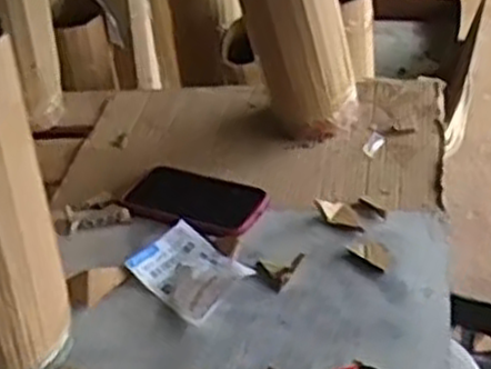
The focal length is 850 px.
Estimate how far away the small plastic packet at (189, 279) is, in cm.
85.2
